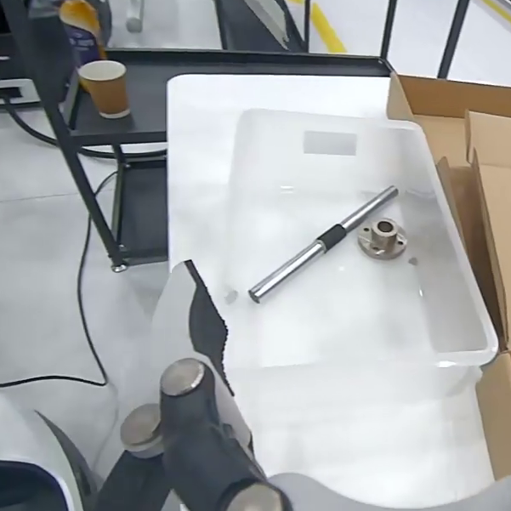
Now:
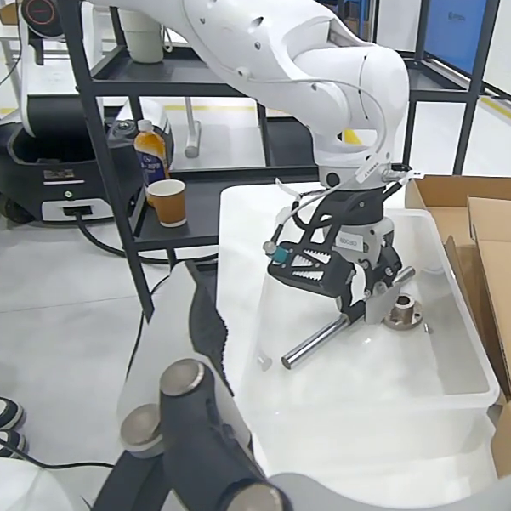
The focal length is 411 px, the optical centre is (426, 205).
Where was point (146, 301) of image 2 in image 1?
[91, 203]
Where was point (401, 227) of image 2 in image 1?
[385, 140]
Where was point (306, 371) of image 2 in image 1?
[277, 305]
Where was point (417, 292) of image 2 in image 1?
[401, 216]
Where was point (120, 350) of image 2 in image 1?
[66, 255]
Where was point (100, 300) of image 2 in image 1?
[40, 197]
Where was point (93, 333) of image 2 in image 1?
[38, 229]
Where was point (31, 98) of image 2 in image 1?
out of view
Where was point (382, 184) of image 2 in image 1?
moved
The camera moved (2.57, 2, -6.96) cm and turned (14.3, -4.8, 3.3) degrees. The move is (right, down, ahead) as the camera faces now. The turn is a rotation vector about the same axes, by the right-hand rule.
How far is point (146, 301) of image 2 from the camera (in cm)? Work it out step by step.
Same point in image 1: (91, 203)
Lens distortion: too large to triangulate
Estimated depth ≈ 102.1 cm
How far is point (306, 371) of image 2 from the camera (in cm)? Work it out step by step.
Same point in image 1: (277, 305)
Lens distortion: small
With the camera's turn undone = (277, 305) rotated by (-14.3, 4.8, -3.3) degrees = (312, 427)
Disparity in y = 427 - 371 = 56 px
Pixels from centre = 427 - 205 = 222 px
Depth = (focal length × move down - pixels from centre × move ahead) / disparity = (411 × 2 - 222 × (-6.96)) / 56 = (822 - (-1545.12)) / 56 = 2367.12 / 56 = 42.3 cm
